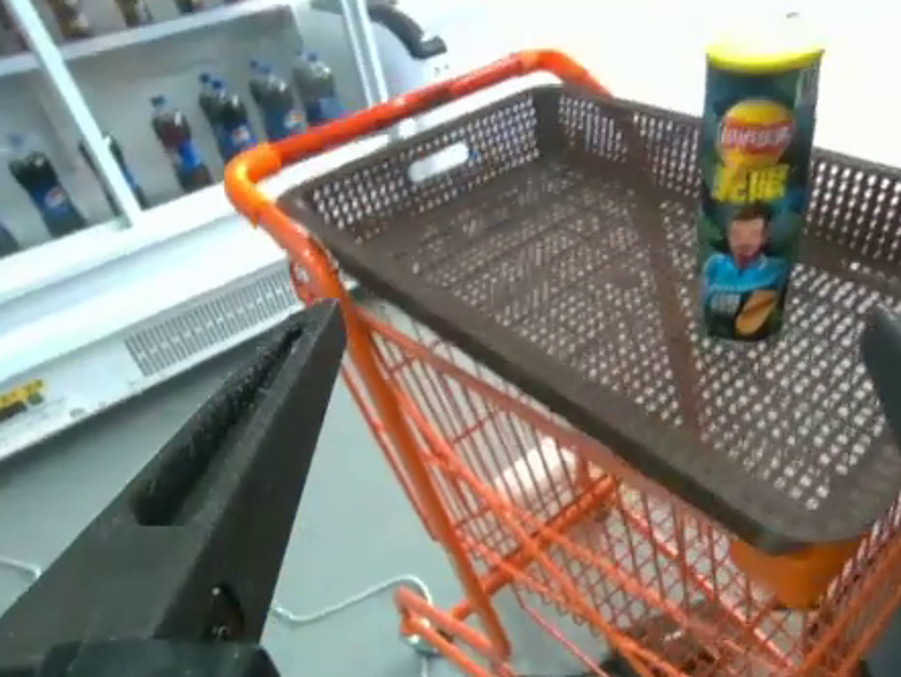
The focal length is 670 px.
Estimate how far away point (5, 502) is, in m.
1.57
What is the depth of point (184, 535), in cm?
7.7
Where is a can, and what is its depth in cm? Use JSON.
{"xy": [761, 82], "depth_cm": 38.3}
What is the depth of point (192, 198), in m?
1.62
